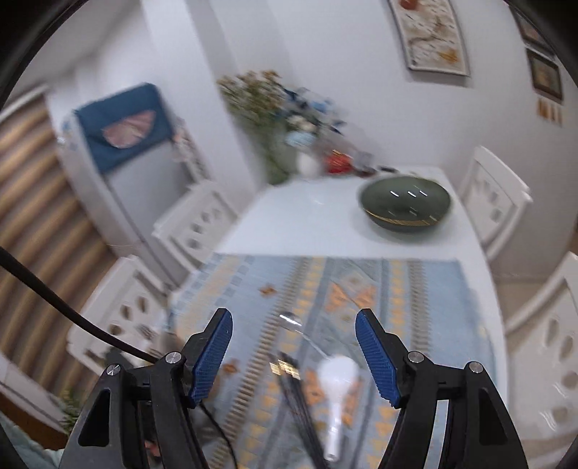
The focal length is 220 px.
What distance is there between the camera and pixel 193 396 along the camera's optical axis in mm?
63

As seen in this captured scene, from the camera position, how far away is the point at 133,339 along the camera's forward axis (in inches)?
20.50

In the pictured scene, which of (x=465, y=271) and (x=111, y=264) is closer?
(x=465, y=271)

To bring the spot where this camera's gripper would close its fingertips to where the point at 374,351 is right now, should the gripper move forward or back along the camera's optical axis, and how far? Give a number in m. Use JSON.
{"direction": "back", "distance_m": 0.035}

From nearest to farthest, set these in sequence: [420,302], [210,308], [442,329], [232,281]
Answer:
[442,329], [420,302], [210,308], [232,281]

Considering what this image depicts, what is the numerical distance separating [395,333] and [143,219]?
1222 mm

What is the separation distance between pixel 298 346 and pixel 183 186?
48.36 inches

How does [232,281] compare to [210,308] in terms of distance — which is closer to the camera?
[210,308]

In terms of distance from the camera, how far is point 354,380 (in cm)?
31.1

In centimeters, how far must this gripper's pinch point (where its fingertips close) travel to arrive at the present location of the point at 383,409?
27.7

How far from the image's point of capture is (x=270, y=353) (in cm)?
39.3

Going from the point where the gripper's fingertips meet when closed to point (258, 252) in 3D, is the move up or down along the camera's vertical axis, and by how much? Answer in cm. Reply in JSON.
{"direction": "up", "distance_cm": 4.6}

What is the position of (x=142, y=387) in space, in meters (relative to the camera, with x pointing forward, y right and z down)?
(0.062, -0.058, 0.052)

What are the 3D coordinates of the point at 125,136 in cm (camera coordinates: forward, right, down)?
(78.5, -84.8, -61.5)

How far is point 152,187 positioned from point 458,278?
1376 mm

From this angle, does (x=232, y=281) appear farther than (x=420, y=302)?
Yes

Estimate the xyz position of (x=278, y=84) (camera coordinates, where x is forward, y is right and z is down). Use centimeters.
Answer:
(70.8, -4.8, -69.2)

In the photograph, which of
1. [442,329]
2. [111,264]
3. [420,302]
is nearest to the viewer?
[442,329]

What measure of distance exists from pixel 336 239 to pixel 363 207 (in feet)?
0.378

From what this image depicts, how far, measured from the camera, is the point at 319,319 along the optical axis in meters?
0.420

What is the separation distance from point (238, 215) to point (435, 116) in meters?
0.982

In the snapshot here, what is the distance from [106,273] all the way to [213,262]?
4.259 feet

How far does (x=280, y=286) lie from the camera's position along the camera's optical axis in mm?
526

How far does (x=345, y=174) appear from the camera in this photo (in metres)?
0.921

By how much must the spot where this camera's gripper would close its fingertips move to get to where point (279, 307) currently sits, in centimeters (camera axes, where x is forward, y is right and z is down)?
(34.8, -2.5, 7.7)

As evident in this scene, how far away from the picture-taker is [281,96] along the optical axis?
2.469 ft

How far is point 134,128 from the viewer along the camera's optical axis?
81.9 cm
